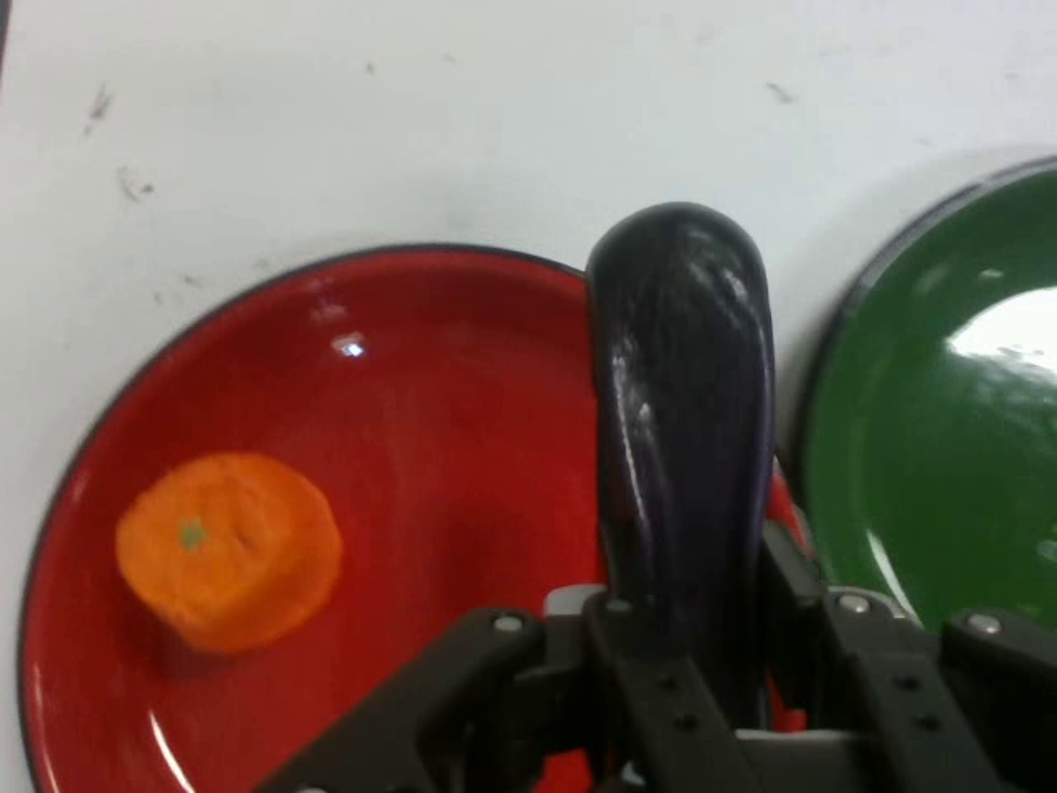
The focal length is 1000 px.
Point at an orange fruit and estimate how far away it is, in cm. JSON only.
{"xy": [228, 547], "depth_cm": 29.9}
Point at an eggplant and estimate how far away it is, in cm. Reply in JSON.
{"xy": [679, 428], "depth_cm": 16.5}
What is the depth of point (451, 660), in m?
0.12
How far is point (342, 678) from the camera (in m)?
0.33
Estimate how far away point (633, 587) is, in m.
0.16
